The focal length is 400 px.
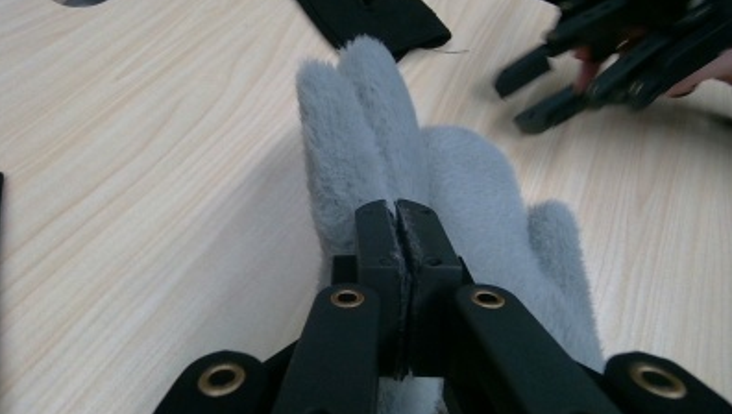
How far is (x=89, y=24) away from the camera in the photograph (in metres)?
0.292

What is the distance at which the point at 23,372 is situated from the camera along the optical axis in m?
0.176

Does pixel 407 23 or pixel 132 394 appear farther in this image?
pixel 407 23

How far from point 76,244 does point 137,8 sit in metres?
0.204

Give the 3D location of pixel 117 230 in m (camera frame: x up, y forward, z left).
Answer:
(-0.013, 0.217, 0.137)

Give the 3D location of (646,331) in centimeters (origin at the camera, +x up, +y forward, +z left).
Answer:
(-7.3, 23.5, -16.3)

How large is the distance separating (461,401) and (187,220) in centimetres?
19.7

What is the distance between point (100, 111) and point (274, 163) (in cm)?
11.8

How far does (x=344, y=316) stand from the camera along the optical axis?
2.61 inches

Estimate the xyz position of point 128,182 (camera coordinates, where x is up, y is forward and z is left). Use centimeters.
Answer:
(1.5, 23.3, 14.0)

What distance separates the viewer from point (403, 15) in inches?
13.29

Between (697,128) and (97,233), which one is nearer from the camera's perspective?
(97,233)

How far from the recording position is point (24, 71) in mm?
262

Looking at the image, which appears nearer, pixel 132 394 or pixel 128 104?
pixel 132 394

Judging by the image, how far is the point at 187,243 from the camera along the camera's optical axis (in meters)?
0.219

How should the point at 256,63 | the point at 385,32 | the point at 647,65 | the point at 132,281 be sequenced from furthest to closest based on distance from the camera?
the point at 385,32 > the point at 256,63 > the point at 647,65 > the point at 132,281

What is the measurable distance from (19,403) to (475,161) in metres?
0.256

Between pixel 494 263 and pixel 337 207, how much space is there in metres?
0.119

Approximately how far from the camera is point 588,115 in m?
0.324

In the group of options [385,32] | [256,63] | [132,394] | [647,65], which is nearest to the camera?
[132,394]

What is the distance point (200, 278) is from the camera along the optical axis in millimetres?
211

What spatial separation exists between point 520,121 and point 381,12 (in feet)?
0.501

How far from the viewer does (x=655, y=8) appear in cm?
23.9
